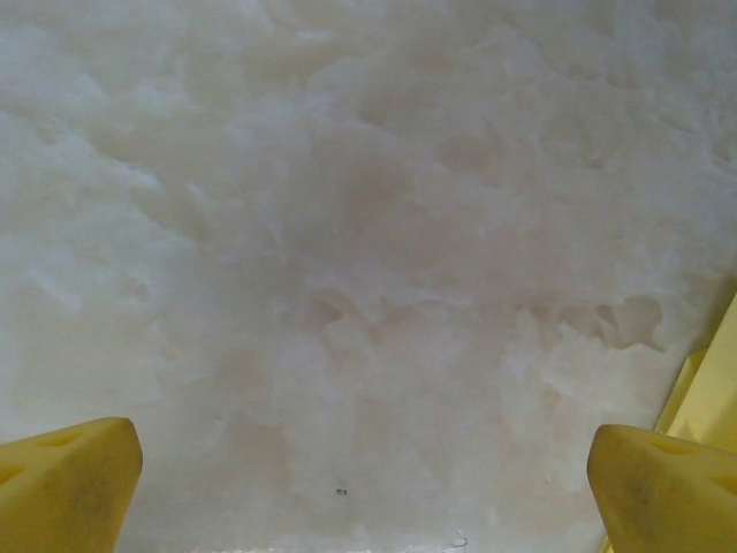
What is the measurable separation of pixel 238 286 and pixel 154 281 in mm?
28

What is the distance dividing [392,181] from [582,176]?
0.313 feet

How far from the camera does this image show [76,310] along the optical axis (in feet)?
0.490

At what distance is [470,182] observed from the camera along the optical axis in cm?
19.4

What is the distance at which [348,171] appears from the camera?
17.8cm

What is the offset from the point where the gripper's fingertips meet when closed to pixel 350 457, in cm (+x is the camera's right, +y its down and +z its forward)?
(-0.5, 3.4, 7.9)

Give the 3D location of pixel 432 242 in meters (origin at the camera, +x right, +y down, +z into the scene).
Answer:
(0.029, -0.016, 0.187)

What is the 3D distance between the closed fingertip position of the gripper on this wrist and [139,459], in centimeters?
4.8

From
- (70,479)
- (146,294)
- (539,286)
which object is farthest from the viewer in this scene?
(539,286)

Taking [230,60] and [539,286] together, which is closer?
[230,60]

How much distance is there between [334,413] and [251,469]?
36 millimetres

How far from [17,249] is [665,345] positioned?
0.901 feet

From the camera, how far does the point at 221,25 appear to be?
167mm

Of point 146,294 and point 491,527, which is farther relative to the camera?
point 491,527

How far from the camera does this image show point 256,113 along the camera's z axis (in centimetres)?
16.9

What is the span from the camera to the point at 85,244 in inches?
5.95

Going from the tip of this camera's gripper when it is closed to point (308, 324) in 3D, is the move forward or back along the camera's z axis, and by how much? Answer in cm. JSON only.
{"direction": "forward", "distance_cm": 7.7}

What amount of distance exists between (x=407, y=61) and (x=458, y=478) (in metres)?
0.174

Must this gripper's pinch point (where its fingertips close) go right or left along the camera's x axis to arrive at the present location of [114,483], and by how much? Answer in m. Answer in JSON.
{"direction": "left", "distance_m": 0.048}

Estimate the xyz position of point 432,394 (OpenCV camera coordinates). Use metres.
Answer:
(0.029, 0.046, 0.184)

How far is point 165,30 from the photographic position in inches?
6.36

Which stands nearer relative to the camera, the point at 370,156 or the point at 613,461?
the point at 613,461

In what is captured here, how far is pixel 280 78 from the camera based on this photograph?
0.173m

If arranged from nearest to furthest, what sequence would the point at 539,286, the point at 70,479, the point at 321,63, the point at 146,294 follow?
1. the point at 70,479
2. the point at 146,294
3. the point at 321,63
4. the point at 539,286

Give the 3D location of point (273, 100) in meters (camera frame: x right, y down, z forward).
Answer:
(-0.033, -0.068, 0.172)

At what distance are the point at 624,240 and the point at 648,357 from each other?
5.8 cm

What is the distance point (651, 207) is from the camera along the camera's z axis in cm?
22.2
